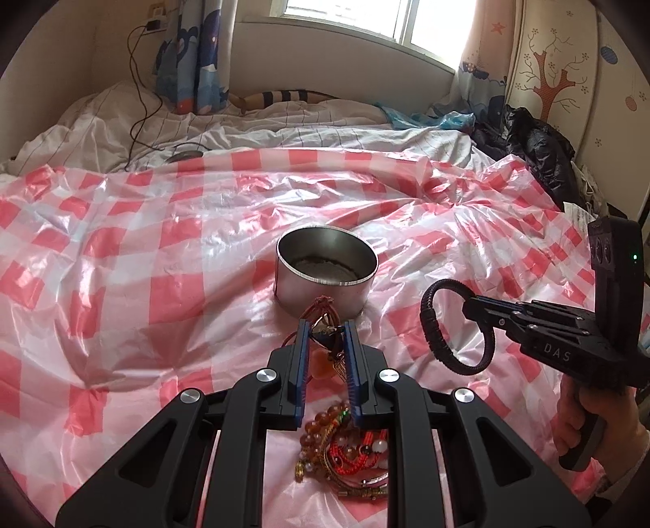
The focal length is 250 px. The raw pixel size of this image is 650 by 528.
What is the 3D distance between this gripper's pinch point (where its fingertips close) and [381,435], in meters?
0.093

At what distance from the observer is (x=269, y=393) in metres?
0.070

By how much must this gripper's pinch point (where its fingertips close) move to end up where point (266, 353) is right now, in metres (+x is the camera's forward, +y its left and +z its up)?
(0.065, 0.047, -0.038)

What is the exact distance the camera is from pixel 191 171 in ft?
1.367

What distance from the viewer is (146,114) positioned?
490 millimetres

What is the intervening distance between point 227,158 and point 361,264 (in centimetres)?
35.6

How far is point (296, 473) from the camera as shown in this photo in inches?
5.10

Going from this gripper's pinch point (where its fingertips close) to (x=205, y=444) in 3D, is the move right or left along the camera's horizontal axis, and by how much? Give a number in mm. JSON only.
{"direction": "left", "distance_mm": 34}

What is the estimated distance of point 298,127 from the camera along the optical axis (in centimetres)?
66.5

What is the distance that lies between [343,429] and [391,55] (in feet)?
4.375

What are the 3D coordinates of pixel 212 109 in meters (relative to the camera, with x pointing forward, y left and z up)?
(0.649, 0.364, 0.513)

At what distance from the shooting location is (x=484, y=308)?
6.64 inches

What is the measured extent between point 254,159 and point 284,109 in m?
0.442

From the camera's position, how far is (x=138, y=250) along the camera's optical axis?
0.781 ft

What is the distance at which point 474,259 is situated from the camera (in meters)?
0.322

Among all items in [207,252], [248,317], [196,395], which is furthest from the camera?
[207,252]

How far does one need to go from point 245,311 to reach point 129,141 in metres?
0.628

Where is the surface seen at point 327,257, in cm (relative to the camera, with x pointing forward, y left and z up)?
(28.8, -0.4, 0.9)

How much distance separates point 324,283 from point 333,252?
0.292 ft

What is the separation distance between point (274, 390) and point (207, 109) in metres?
0.855

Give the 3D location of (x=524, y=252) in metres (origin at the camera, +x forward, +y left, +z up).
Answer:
(0.373, -0.393, 0.026)

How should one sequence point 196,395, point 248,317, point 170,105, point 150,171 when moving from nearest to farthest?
1. point 196,395
2. point 248,317
3. point 150,171
4. point 170,105

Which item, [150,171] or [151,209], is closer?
[151,209]

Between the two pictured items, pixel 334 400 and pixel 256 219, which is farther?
pixel 256 219

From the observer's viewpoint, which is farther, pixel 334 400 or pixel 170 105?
pixel 170 105

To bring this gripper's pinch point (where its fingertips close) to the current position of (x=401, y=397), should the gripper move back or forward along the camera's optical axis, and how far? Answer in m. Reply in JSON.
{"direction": "back", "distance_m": 0.067}

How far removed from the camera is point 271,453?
0.138m
